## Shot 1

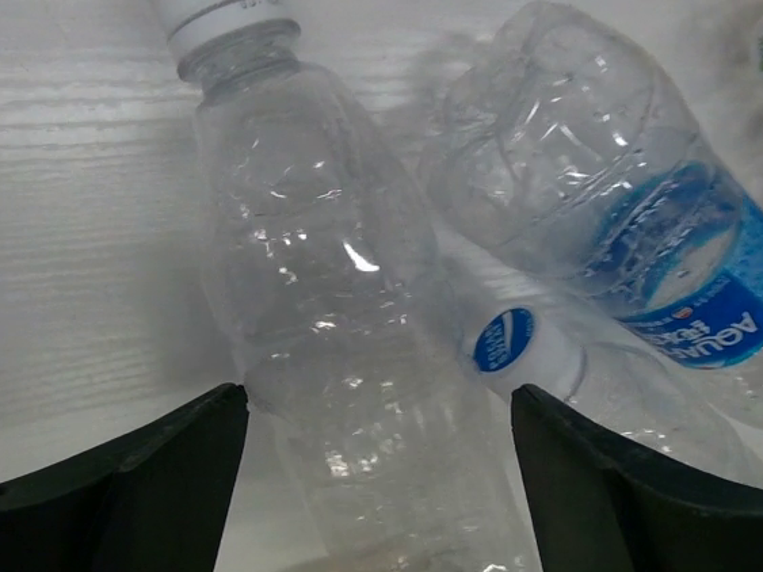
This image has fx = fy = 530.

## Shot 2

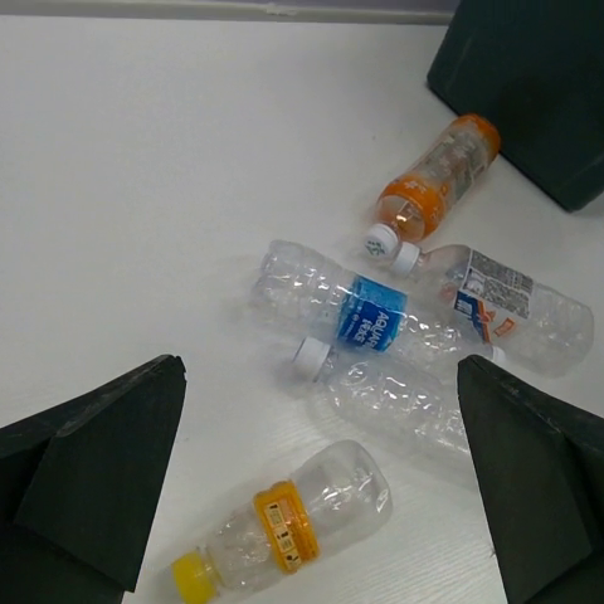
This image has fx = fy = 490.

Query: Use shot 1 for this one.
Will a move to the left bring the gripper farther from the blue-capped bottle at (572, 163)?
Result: yes
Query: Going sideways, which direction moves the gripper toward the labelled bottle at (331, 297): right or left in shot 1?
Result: left
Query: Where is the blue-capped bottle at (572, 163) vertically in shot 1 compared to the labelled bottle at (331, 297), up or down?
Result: up
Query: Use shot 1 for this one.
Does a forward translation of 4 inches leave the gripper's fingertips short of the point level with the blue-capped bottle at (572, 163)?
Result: no
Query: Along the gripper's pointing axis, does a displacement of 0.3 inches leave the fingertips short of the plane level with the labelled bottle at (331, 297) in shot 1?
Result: yes
